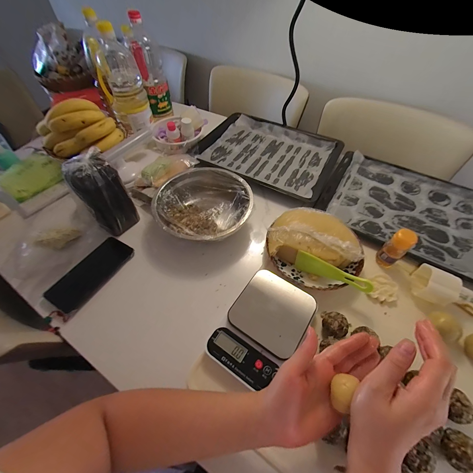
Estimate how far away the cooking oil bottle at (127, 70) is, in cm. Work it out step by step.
Edges: (98, 20), (142, 130)
Real span ≈ 32.2 cm
Span in the image = sqrt((142 - 98)^2 + (130 - 20)^2) = 118 px
Focal length ≈ 230 px
Depth = focal length * real span / span in the image = 230 * 32.2 / 118 = 62.8 cm
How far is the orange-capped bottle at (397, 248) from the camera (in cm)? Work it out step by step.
Edges: (377, 263), (414, 231)
Real span ≈ 9.7 cm
Span in the image = sqrt((414 - 377)^2 + (263 - 231)^2) = 49 px
Depth = focal length * real span / span in the image = 230 * 9.7 / 49 = 45.5 cm
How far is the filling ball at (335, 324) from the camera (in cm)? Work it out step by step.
Edges: (336, 311), (336, 339)
Real span ≈ 4.8 cm
Span in the image = 339 - 311 = 28 px
Depth = focal length * real span / span in the image = 230 * 4.8 / 28 = 39.4 cm
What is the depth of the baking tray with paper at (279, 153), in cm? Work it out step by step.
Edges: (208, 133), (328, 179)
Real span ≈ 38.6 cm
Span in the image = sqrt((328 - 208)^2 + (179 - 133)^2) = 129 px
Depth = focal length * real span / span in the image = 230 * 38.6 / 129 = 68.8 cm
